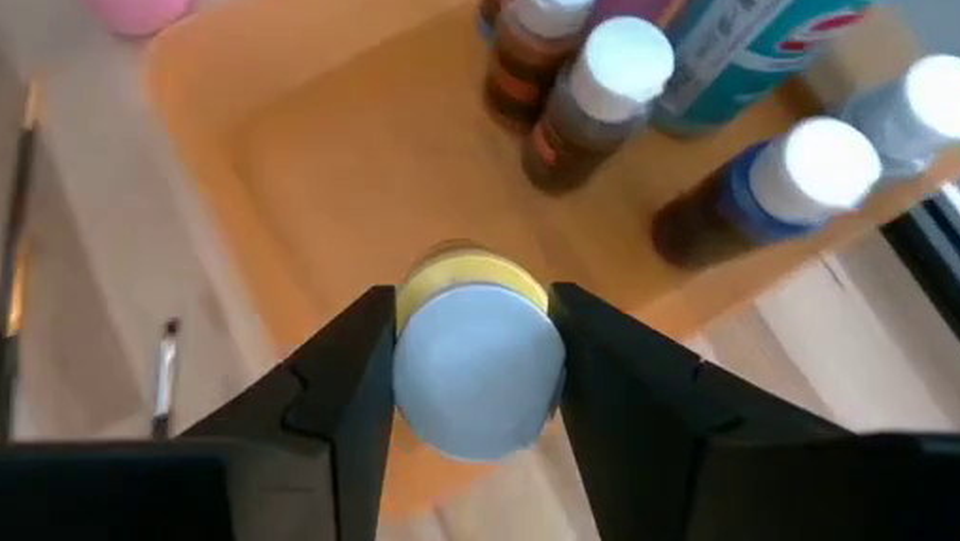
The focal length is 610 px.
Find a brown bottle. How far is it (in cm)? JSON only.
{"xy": [609, 86], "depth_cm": 18.0}
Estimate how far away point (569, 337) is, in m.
0.091
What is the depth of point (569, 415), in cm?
9.2
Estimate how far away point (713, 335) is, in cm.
26.0
